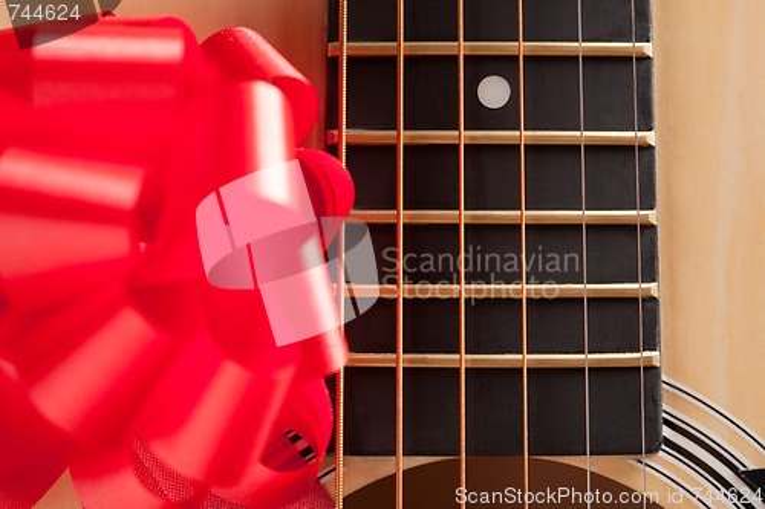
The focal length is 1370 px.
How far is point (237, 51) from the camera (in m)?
0.200
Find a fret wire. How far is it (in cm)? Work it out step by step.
Pixel: (493, 48)
Edges: (328, 48), (652, 48)
Size in pixels = 652 - 328 = 324 px
Physical size: about 5.5 cm
Distance = focal length * physical size / size in pixels = 1370 * 5.5 / 324 = 23.3 cm
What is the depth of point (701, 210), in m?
0.234
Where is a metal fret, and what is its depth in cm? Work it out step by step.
Pixel: (496, 138)
Edges: (328, 138), (655, 138)
Size in pixels = 655 - 328 = 327 px
Physical size: about 5.6 cm
Distance = focal length * physical size / size in pixels = 1370 * 5.6 / 327 = 23.5 cm
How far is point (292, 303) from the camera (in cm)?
18.8
